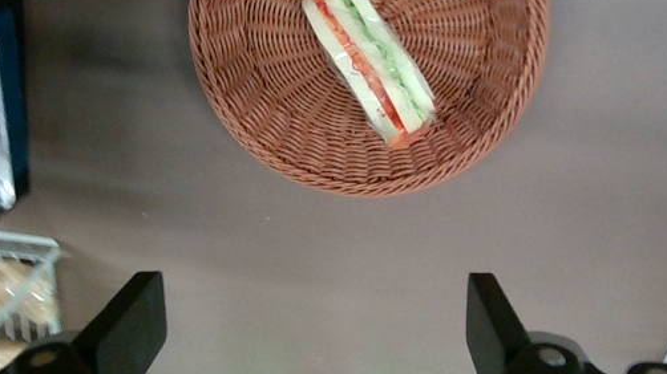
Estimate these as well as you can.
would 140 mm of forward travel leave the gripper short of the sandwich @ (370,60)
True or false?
True
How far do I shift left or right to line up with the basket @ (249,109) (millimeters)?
Around 86 mm to the left.
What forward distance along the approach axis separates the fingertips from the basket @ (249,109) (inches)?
12.5 in in the pointing direction.
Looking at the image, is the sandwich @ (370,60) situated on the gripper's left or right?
Should be right.
